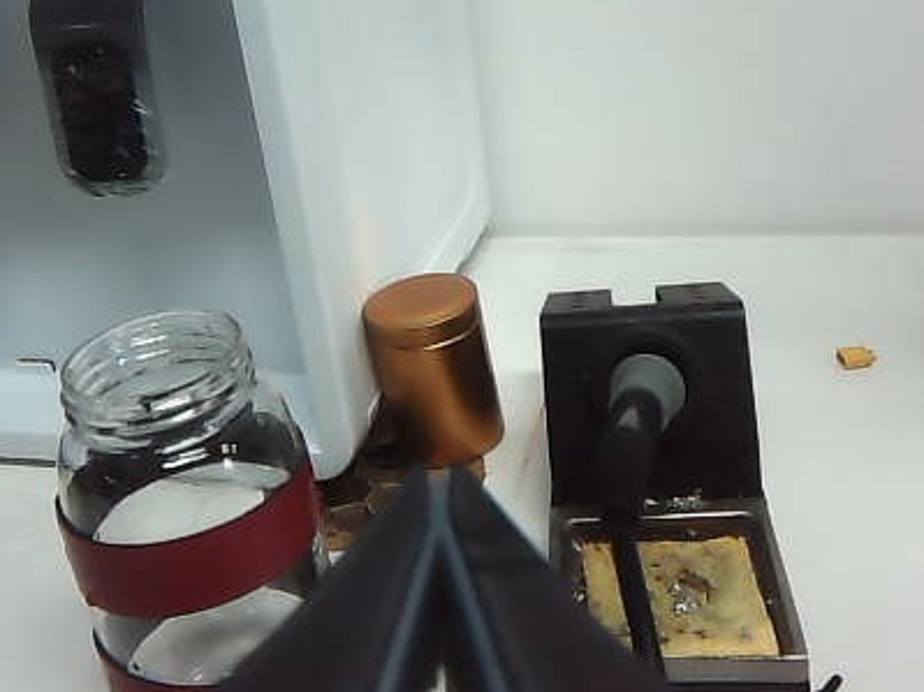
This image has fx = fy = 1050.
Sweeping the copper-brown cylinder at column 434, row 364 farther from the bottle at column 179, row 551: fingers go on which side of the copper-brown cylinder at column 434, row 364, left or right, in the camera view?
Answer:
Left
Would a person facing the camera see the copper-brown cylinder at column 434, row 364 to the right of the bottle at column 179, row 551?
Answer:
No
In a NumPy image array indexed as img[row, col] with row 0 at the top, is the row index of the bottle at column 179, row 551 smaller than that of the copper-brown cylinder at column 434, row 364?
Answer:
No
